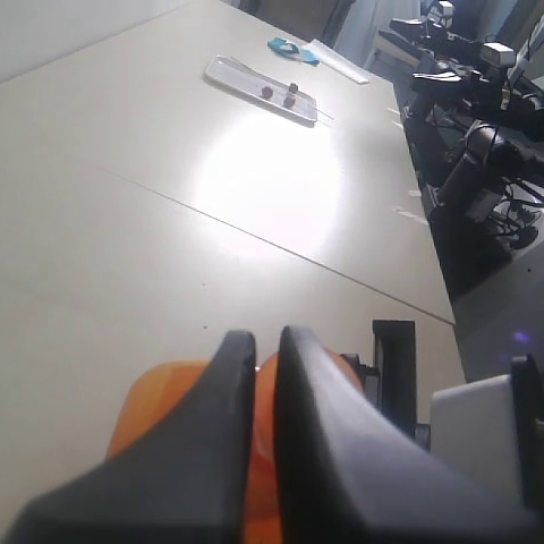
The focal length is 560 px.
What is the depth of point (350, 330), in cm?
71.1
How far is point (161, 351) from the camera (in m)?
0.546
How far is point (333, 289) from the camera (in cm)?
77.4
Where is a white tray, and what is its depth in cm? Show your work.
Position in the image: (224, 70)
Edges: (209, 63), (316, 114)
Size in pixels = √((316 - 209)² + (114 - 63)²) = 119 px
Actual size ≈ 28.9 cm
Distance from the camera = focal length · actual size / size in pixels = 560 · 28.9 / 119 = 136.0 cm
